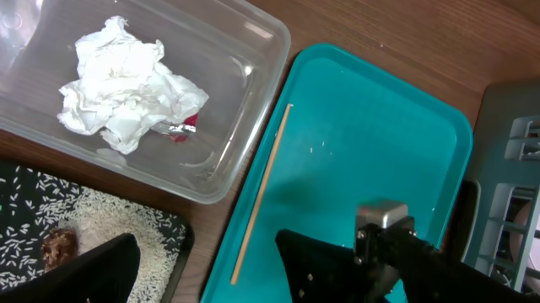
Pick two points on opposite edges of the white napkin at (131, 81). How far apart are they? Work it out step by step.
True size ≈ 11.7 cm
Edges: (74, 132), (164, 53)
Size in the image = √((164 - 74)² + (132 - 53)²) = 120 px
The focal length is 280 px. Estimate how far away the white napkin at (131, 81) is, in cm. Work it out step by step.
Distance = focal length × true size / size in the image = 280 × 11.7 / 120 = 27.3 cm
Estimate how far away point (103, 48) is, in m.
0.272
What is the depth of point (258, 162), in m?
0.351
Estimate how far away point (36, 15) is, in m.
0.297
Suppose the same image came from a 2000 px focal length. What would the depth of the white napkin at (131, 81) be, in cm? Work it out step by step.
Distance = focal length × true size / size in the image = 2000 × 11.7 / 120 = 195.0 cm
